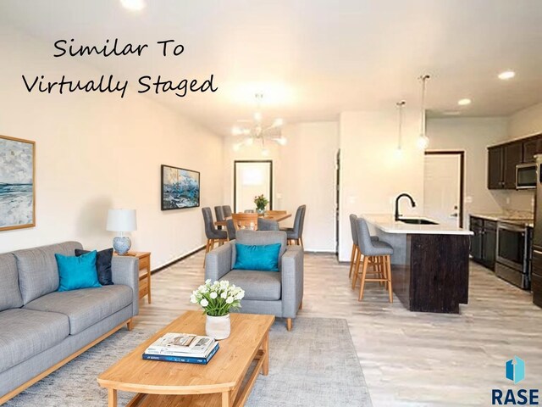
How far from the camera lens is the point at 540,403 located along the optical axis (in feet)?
7.39

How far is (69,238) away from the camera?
3713 millimetres

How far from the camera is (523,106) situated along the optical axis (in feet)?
19.5

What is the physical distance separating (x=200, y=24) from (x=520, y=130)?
596cm

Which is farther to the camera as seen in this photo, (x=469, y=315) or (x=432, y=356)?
(x=469, y=315)

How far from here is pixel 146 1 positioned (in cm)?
265

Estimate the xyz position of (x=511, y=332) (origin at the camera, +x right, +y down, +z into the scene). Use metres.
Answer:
(2.24, 1.20, 3.35)

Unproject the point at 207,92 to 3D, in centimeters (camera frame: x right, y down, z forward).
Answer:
(-89, -156, 509)

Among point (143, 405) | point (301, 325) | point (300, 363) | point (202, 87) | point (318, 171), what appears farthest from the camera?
point (318, 171)

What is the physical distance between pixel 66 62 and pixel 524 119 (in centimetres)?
688

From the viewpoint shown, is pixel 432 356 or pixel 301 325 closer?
pixel 432 356

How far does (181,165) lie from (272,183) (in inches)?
109

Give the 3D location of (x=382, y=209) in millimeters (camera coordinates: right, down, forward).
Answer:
(1975, 113, 6387)

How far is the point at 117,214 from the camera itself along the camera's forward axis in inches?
149

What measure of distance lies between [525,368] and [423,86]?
11.3 ft

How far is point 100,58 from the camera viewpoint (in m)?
3.79

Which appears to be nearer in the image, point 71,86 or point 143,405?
point 143,405

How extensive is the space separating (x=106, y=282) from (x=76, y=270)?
278mm

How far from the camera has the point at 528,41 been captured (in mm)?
3355

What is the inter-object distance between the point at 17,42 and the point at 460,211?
23.4ft

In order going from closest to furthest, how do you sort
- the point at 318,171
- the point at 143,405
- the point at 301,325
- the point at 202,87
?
the point at 143,405 → the point at 301,325 → the point at 202,87 → the point at 318,171

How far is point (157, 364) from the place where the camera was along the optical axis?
1.90m

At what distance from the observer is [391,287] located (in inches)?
173
